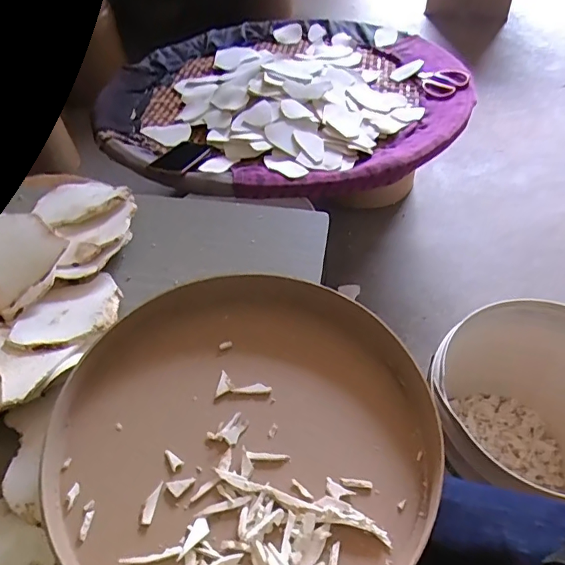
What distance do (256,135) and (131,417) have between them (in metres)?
0.71

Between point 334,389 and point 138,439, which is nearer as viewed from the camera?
point 138,439

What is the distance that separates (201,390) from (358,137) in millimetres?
718

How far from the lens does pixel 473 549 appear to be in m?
0.37

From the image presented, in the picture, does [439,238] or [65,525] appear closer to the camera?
[65,525]

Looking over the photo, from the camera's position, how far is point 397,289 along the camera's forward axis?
1108mm

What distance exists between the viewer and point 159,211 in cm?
60.4

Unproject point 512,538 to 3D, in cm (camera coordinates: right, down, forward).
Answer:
(17.3, 19.3, 36.2)

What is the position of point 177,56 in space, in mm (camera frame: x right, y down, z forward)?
(-299, -642, 1366)

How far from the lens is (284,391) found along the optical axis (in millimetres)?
443

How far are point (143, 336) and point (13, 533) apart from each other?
180mm

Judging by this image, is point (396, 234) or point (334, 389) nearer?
point (334, 389)

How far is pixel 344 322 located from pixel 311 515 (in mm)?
179

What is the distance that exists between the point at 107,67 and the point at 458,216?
1263 millimetres

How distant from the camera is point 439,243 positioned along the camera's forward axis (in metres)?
1.22

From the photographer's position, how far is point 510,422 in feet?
2.85

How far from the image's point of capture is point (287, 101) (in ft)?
3.45

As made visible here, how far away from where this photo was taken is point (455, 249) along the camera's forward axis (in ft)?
3.95

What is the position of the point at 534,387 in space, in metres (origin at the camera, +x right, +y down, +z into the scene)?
(0.443, 0.185, 0.844)

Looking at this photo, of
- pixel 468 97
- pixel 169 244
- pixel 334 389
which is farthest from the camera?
pixel 468 97

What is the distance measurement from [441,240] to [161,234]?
2.767ft

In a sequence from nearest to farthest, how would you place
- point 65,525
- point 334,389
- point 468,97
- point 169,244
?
point 65,525 < point 334,389 < point 169,244 < point 468,97

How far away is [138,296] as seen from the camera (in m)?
0.52
